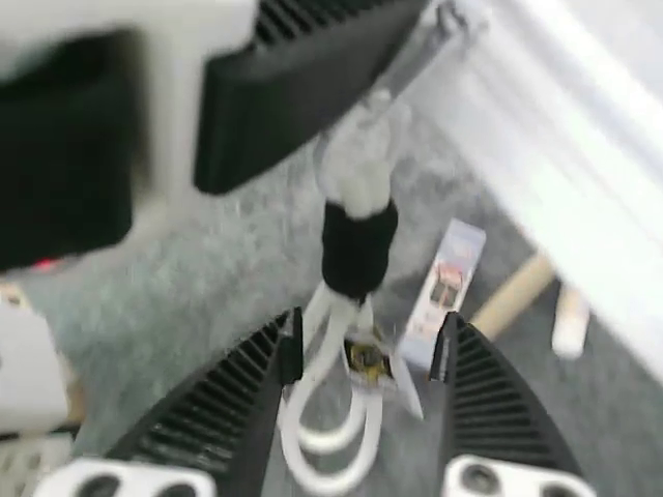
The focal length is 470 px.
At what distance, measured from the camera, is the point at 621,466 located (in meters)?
0.168

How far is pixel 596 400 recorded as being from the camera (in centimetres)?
17.6

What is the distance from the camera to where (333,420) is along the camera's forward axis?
17.8 cm

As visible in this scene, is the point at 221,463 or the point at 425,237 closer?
the point at 221,463

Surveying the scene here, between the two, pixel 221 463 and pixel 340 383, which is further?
pixel 340 383

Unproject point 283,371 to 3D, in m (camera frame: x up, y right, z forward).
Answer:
(-0.032, -0.015, 0.121)

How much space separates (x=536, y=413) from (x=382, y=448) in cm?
9.6

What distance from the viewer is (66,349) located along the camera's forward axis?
194 millimetres

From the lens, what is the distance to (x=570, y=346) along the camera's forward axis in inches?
7.18

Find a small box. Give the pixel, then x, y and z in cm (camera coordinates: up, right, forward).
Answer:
(442, 280), at (-1.2, 4.1, 18.4)

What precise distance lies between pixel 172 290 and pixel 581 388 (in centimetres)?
16.8

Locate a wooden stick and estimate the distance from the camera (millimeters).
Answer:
[516,294], 190 millimeters

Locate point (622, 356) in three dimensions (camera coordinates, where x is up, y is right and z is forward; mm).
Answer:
(-42, 109, 181)

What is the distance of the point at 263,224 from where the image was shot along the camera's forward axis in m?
0.208

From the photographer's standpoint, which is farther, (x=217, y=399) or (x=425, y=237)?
(x=425, y=237)

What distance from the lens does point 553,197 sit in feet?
0.372

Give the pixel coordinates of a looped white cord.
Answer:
[328, 418]

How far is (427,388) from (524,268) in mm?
64

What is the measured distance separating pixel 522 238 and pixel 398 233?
0.173ft

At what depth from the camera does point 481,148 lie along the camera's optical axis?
4.64 inches
